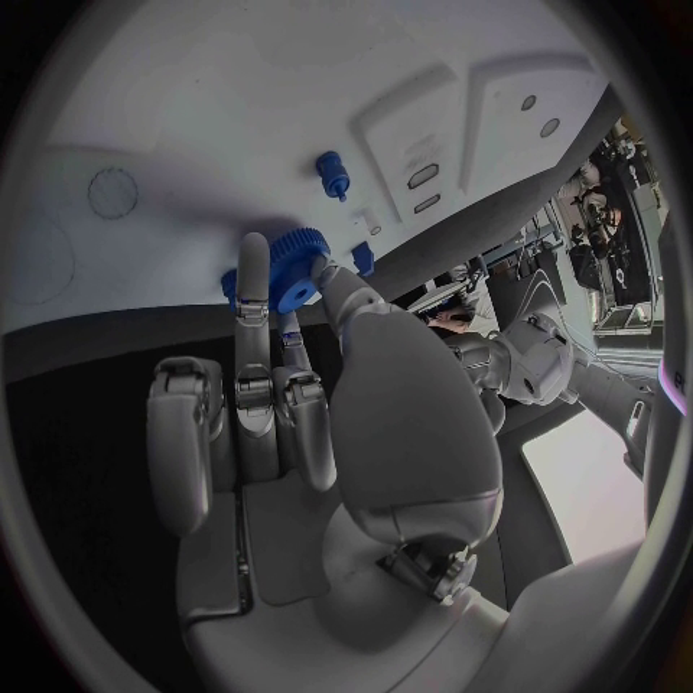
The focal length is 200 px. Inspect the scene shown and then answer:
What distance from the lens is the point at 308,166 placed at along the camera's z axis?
0.083 metres

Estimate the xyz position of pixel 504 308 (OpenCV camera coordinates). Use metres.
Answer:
(1.074, -0.200, 1.005)

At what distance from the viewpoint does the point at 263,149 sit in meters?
0.064

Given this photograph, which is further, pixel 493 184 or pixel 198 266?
pixel 493 184

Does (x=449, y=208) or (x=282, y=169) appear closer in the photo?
(x=282, y=169)

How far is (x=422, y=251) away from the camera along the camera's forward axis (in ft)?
0.968

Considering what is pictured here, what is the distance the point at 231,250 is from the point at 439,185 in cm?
15.9

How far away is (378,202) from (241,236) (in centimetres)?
10.1

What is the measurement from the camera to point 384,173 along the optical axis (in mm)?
98

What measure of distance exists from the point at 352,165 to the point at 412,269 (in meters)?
0.313

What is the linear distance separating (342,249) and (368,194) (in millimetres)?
64

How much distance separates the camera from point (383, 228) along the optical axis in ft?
0.567

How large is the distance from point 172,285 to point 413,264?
366mm

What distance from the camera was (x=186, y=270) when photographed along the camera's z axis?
0.337ft

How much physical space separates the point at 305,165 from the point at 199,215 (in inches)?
2.27

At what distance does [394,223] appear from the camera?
170mm

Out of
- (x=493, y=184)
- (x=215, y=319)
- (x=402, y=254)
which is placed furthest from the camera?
(x=402, y=254)

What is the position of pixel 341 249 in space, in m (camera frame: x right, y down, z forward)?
(0.000, -0.075, 0.179)

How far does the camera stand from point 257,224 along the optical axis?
0.104 meters

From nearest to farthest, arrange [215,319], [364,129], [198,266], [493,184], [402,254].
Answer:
[364,129]
[198,266]
[493,184]
[215,319]
[402,254]

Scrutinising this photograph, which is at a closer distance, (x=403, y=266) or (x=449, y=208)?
(x=449, y=208)

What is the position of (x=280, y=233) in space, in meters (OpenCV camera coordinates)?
(-0.042, -0.062, 0.122)

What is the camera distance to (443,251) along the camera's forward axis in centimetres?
33.3
